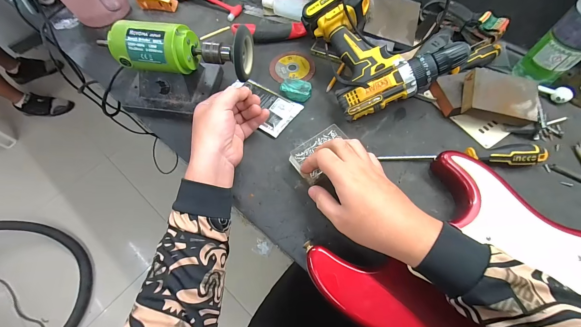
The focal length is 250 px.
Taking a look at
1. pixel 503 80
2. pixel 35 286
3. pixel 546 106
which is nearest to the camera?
pixel 503 80

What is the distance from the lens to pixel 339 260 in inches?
12.04

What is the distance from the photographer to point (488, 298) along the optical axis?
0.217m

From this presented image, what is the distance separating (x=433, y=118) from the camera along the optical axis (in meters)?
0.437

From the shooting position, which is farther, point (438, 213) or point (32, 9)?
point (32, 9)

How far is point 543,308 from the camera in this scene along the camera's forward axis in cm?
20.5

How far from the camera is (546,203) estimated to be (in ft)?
1.191

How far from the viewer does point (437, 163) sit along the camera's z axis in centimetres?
37.2

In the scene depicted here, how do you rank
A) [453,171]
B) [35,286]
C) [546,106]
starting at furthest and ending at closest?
[35,286] > [546,106] > [453,171]

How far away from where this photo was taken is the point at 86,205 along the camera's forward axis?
3.801 feet

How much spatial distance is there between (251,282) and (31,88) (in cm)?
174.5

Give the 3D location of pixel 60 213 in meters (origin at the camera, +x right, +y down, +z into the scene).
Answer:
(-1.026, 0.222, 1.118)

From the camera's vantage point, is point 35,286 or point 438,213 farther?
point 35,286

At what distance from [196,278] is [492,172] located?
0.410 metres

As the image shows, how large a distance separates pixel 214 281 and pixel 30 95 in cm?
170.2

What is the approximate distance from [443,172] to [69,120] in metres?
1.870

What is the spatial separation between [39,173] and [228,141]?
4.657 ft

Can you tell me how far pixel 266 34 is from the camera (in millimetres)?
516

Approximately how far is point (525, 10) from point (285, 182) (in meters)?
0.540

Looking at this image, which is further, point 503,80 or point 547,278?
point 503,80

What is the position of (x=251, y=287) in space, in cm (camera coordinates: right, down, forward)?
(-16.2, 51.4, 103.5)

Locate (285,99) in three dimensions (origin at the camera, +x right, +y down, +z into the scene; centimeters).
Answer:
(-1.0, -11.6, 45.8)

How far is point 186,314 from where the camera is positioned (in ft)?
0.944
